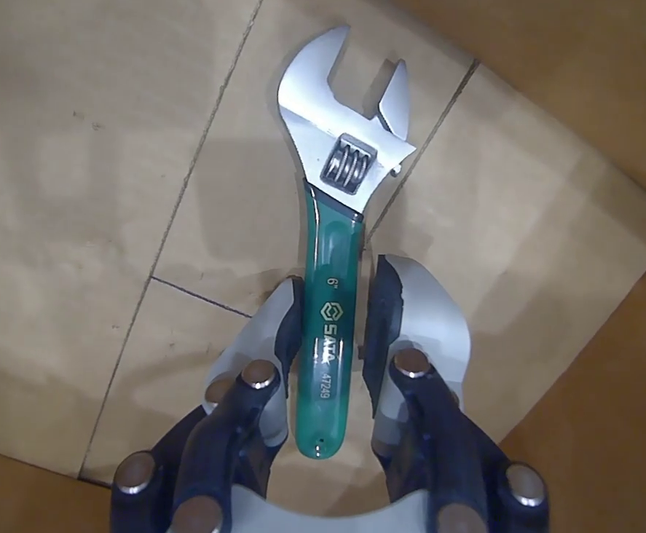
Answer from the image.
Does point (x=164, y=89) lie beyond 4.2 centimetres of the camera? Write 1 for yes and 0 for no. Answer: 1
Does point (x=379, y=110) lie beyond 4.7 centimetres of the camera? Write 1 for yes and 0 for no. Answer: 1
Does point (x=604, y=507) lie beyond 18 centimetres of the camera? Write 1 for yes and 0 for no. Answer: 0
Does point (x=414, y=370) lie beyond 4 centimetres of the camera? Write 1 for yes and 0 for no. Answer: 1
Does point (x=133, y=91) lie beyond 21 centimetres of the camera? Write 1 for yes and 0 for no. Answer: 0
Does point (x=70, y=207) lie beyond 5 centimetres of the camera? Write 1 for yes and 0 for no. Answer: 1
